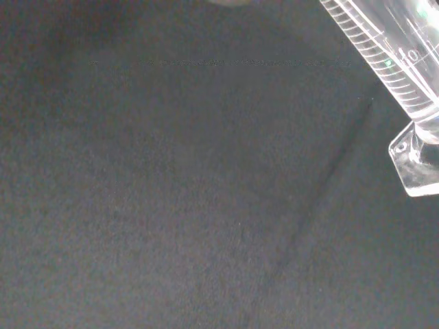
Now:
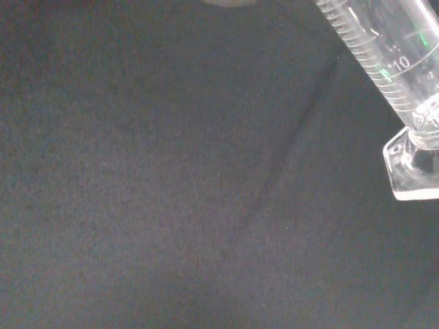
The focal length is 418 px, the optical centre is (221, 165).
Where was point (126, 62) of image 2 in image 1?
[143, 102]
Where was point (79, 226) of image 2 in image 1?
[87, 276]
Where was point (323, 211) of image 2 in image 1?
[362, 272]
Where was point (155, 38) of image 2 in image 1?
[173, 78]
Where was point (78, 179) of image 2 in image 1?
[88, 224]
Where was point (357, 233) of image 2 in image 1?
[404, 300]
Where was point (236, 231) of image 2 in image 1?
[261, 290]
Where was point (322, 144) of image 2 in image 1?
[358, 195]
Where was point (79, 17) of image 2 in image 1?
[96, 57]
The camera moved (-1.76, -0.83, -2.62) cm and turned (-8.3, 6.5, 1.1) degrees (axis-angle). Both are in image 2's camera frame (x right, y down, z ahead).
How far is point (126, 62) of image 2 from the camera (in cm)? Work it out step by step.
In image 1: (143, 102)
Lens distortion: small
Without the rotation = (143, 102) rotated by (8.3, -6.5, -1.1) degrees = (87, 37)
Disparity in x = 87 - 126 = -39 px
Pixels from centre = 87 - 221 = -134 px
Depth = (focal length × move right - pixels from centre × move ahead) / disparity = (418 × (-1.76) - (-134) × (-2.62)) / (-39) = (-735.68 - 351.08) / (-39) = -1086.76 / (-39) = 27.9 cm
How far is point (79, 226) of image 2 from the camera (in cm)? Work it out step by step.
In image 1: (87, 276)
Lens distortion: small
Without the rotation = (87, 276) rotated by (8.3, -6.5, -1.1) degrees = (39, 219)
Disparity in x = 39 - 79 = -40 px
Pixels from centre = 39 - 221 = -182 px
Depth = (focal length × move right - pixels from centre × move ahead) / disparity = (418 × (-1.76) - (-182) × (-2.62)) / (-40) = (-735.68 - 476.84) / (-40) = -1212.52 / (-40) = 30.3 cm
